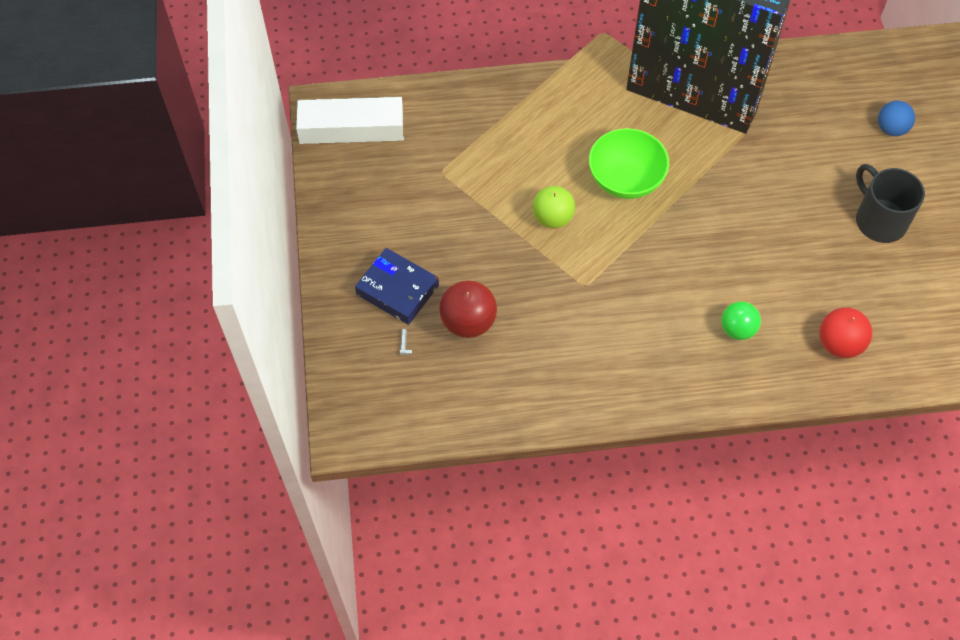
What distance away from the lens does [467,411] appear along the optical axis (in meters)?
1.80

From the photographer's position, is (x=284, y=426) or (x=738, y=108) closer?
(x=284, y=426)

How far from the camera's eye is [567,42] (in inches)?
131.26

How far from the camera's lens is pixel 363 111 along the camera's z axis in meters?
2.00

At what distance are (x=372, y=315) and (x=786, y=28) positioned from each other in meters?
1.93

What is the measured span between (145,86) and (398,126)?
0.88 m

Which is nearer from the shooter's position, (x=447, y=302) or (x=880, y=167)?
(x=447, y=302)

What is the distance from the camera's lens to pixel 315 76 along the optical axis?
3.29 meters

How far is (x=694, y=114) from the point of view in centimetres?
204.5

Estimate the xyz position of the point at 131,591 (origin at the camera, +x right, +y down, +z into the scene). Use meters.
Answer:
(-0.732, 0.570, 2.642)

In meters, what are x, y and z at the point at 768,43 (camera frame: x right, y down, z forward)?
(0.422, -0.404, 1.839)

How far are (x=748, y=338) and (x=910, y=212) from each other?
0.31 m

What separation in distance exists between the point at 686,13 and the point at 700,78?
0.14 metres

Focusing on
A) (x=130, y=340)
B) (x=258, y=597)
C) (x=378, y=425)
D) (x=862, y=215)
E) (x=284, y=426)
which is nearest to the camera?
(x=284, y=426)

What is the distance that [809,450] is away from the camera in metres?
2.78

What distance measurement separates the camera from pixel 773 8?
1789 millimetres

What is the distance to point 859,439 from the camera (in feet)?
9.17
